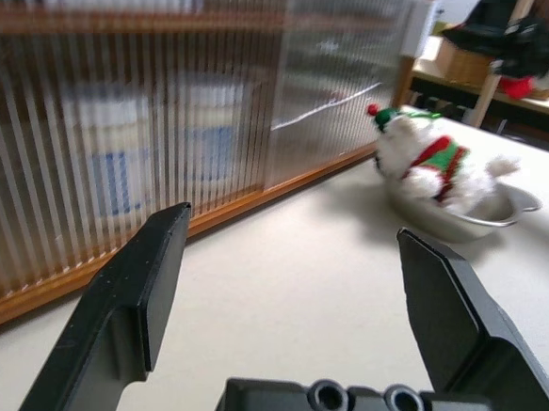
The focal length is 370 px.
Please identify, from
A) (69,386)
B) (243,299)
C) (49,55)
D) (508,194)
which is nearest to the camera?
(69,386)

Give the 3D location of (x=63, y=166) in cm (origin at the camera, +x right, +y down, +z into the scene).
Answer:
(-11.0, -2.0, 19.1)

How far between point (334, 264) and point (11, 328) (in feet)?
0.66

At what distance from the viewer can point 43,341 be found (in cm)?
19.6

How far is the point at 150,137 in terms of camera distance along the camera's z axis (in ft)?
0.72

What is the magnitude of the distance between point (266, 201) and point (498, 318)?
270 mm

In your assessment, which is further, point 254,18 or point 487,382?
point 254,18

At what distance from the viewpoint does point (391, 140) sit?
1.148ft

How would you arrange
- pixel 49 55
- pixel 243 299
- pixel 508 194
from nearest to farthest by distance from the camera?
pixel 49 55 → pixel 243 299 → pixel 508 194

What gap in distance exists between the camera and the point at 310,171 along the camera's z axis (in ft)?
1.20

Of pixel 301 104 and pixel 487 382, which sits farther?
pixel 301 104

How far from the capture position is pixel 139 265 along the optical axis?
75mm

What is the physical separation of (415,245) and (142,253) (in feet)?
0.23

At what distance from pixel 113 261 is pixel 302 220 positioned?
0.24m

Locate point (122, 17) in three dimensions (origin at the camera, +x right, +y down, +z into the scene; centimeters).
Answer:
(-7.5, -9.4, 18.0)

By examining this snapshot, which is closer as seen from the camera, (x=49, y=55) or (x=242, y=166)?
(x=49, y=55)

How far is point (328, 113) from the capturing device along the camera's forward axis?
348 millimetres

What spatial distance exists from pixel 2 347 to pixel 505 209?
0.38 metres

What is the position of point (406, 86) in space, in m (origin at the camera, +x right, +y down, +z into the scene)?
(0.159, -0.143, 0.443)

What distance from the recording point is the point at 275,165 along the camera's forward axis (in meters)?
0.32

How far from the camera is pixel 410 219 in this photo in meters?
0.34

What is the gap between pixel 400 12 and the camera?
0.37m

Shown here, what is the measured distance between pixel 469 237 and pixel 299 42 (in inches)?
8.40
